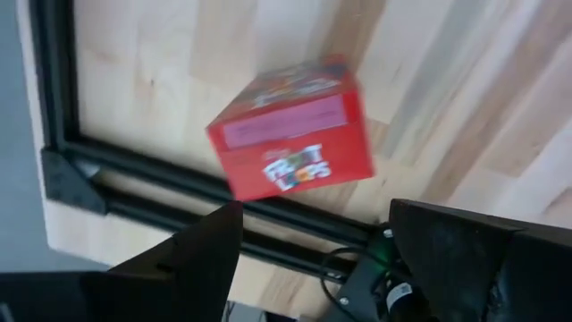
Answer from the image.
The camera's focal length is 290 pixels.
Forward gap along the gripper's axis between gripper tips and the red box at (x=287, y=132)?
2.5 cm.

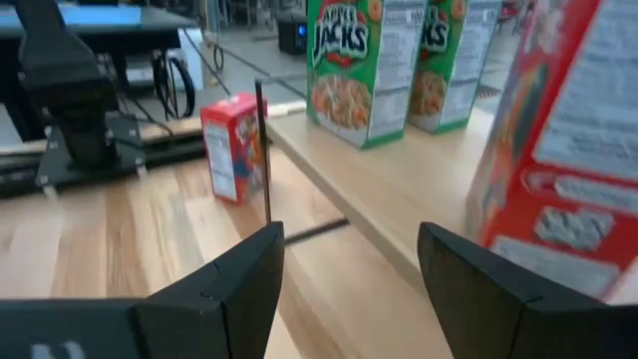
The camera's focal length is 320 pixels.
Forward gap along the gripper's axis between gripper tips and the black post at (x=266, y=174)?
18.7 cm.

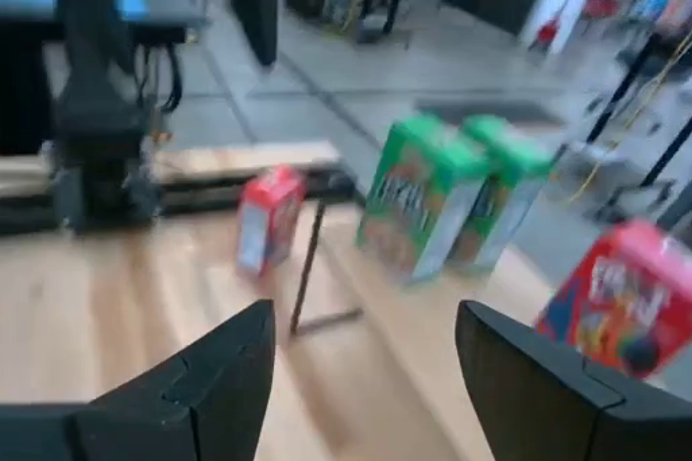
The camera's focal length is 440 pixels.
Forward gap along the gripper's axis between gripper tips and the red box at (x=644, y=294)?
13.5 cm.

